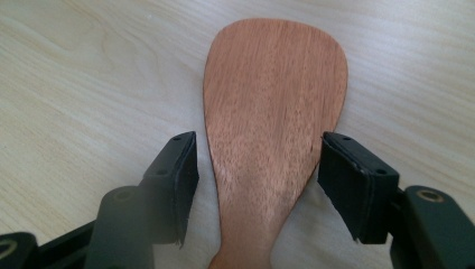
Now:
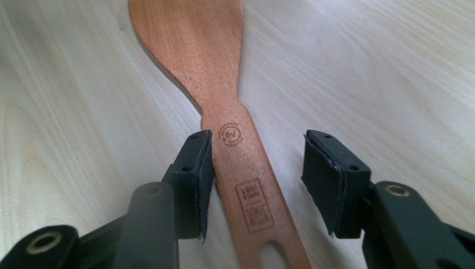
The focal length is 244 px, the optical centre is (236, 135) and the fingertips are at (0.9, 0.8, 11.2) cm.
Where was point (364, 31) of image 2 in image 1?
[148, 29]
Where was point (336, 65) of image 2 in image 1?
[120, 69]
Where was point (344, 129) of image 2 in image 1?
[130, 132]
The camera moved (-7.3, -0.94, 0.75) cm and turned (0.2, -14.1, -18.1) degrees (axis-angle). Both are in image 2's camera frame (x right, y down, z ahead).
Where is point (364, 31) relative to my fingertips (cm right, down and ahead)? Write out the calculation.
In image 1: (148, 29)
Lens distortion: small
Without the rotation = (148, 29) rotated by (-0.2, 14.1, 18.1) degrees = (246, 22)
Shift in x = 246 − 364 = -118 px
Pixels from centre = 246 − 236 = 10 px
Depth = (focal length × move right − pixels from centre × move ahead) / shift = (244 × (-7.3) − 10 × 0.75) / (-118) = (-1781.2 − 7.5) / (-118) = -1788.7 / (-118) = 15.2 cm
Right of the camera = (x − centre x) × depth / focal length = (364 − 236) × 15.2 / 244 = 8.0 cm
Down from the camera = (y − centre y) × depth / focal length = (31 − 135) × 15.2 / 244 = -6.5 cm
Offset = (right, down, depth) − fingertips = (8.0, -6.5, 15.2) − (0.9, 0.8, 11.2) = (7.1, -7.3, 4.0) cm
Between the fingers? no
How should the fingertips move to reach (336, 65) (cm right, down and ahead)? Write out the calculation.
In image 1: (120, 69)
Lens distortion: small
Without the rotation = (120, 69) rotated by (-0.2, 14.1, 18.1) degrees = (210, 53)
Shift in x = 210 − 336 = -126 px
Pixels from centre = 210 − 236 = -26 px
Depth = (focal length × move right − pixels from centre × move ahead) / shift = (244 × (-7.3) − (-26) × 0.75) / (-126) = (-1781.2 − (-19.5)) / (-126) = -1761.7 / (-126) = 14.0 cm
Right of the camera = (x − centre x) × depth / focal length = (336 − 236) × 14.0 / 244 = 5.7 cm
Down from the camera = (y − centre y) × depth / focal length = (65 − 135) × 14.0 / 244 = -4.0 cm
Offset = (right, down, depth) − fingertips = (5.7, -4.0, 14.0) − (0.9, 0.8, 11.2) = (4.8, -4.8, 2.8) cm
Between the fingers? no
